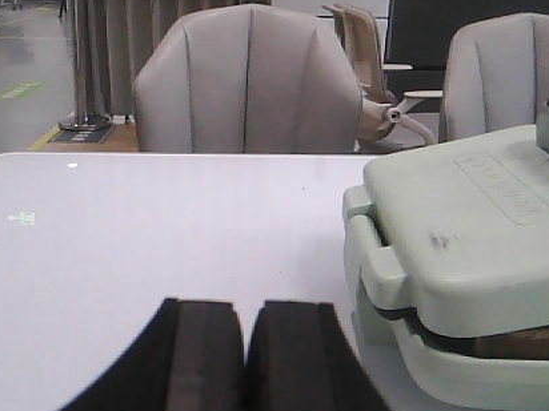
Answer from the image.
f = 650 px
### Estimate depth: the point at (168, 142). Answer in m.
1.422

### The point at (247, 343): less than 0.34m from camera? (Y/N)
N

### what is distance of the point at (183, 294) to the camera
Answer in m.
0.544

